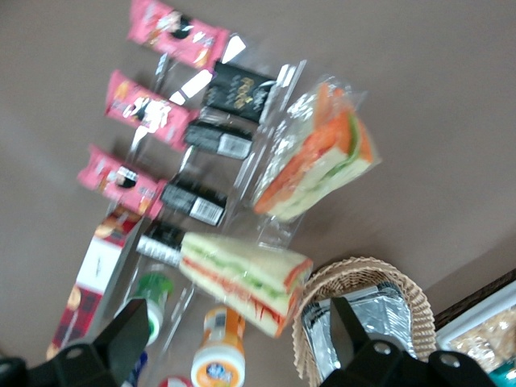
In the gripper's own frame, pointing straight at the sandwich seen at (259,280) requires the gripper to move down.
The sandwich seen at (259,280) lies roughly 0.13 metres from the fingertips.
